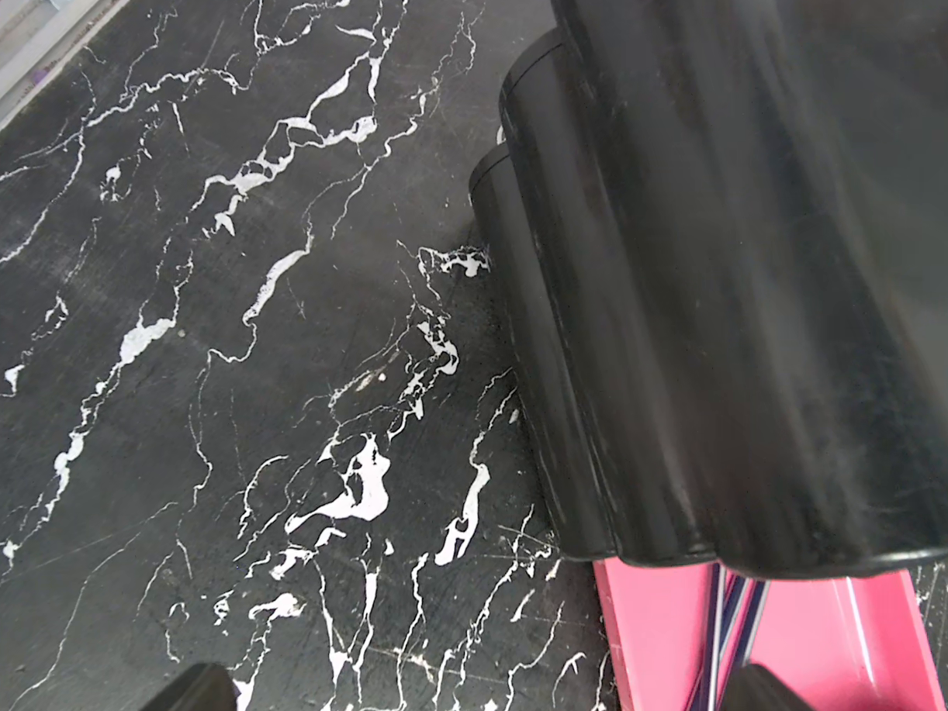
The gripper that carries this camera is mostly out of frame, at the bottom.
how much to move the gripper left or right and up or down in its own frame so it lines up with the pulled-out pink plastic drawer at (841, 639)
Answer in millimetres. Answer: Right 203mm / down 158mm
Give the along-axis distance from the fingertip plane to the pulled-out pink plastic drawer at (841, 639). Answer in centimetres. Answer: 14.2cm
